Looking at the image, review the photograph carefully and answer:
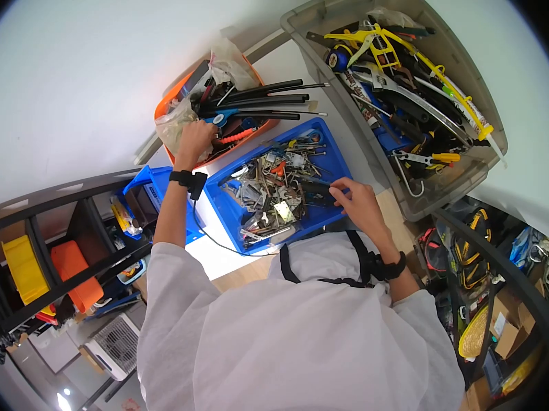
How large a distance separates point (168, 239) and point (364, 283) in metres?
0.427

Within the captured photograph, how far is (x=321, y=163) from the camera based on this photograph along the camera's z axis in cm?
63.8

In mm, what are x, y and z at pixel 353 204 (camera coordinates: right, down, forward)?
(151, -2, 387)

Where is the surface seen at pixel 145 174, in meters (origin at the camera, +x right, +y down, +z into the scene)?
(-0.454, -0.110, 0.643)

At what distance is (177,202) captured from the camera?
0.410m

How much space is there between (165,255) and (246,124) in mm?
378

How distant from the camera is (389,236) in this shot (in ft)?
1.185

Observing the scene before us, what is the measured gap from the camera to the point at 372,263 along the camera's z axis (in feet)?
1.298

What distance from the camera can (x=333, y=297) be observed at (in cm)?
33.3

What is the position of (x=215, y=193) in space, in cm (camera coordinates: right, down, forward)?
(-20.3, -4.2, 70.4)

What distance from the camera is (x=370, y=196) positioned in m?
0.376

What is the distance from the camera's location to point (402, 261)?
34.8 centimetres

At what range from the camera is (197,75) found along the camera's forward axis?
495 mm

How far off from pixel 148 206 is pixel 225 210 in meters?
0.301

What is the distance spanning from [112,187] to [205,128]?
2.637 ft

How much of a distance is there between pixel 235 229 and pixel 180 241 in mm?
328

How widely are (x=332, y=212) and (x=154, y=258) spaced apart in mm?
529

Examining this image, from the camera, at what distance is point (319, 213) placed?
68.3cm
